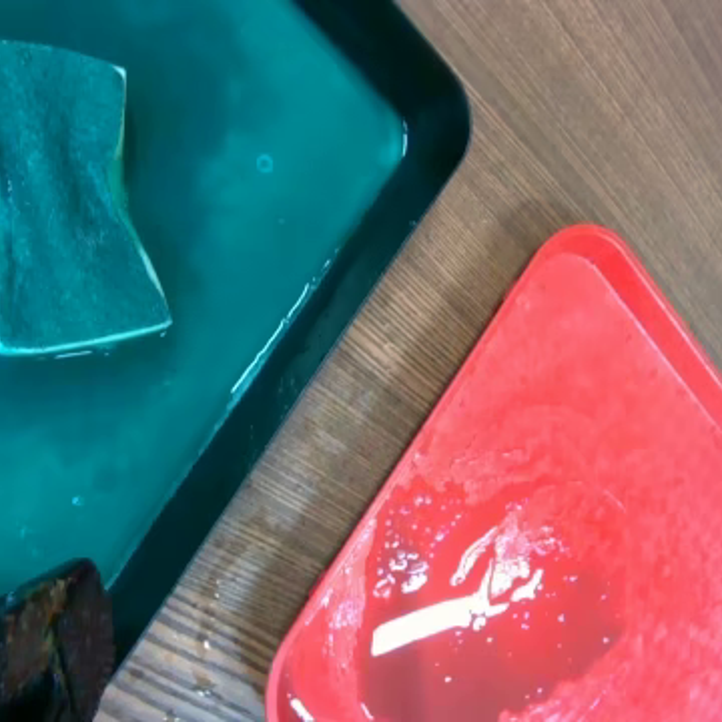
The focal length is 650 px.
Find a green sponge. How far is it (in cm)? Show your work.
Location: (29, 99)
Edges: (16, 42), (92, 347)
Span in the image = √((92 − 16)² + (347 − 42)²) = 314 px
Actual span ≈ 8.9 cm
Distance = focal length × actual span ÷ span in the image = 650 × 8.9 ÷ 314 = 18.4 cm
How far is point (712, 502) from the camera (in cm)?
44.6
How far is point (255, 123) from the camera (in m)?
0.251
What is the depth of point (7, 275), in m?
0.191
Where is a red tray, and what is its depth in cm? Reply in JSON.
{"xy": [538, 590], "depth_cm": 36.2}
